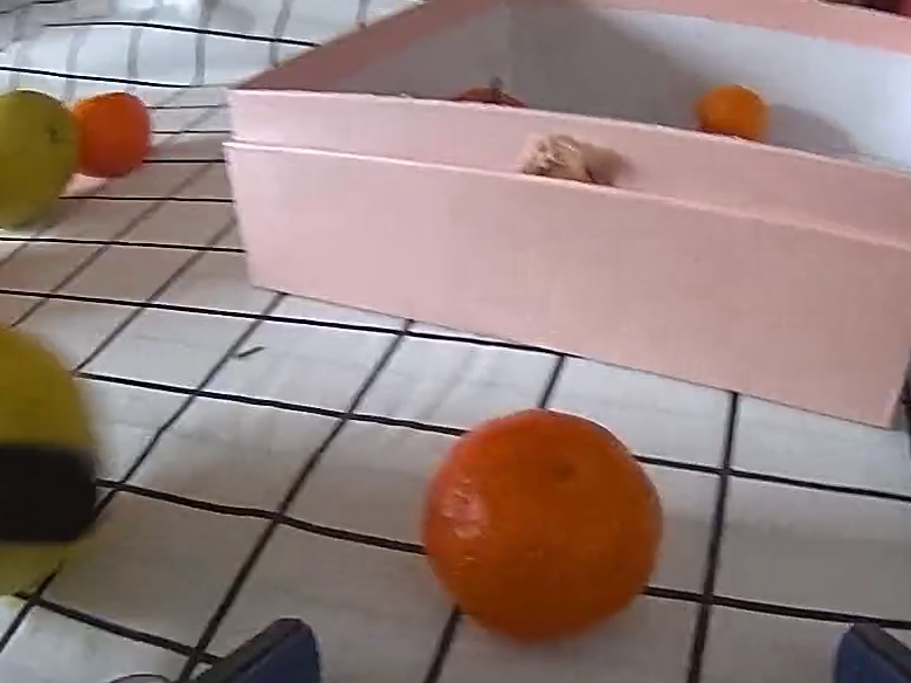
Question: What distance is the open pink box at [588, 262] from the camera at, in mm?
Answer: 219mm

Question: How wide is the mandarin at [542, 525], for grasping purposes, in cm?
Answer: 4.3cm

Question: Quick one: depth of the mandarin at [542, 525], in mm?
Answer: 148mm

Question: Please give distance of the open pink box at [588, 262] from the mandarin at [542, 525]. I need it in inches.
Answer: 3.7in

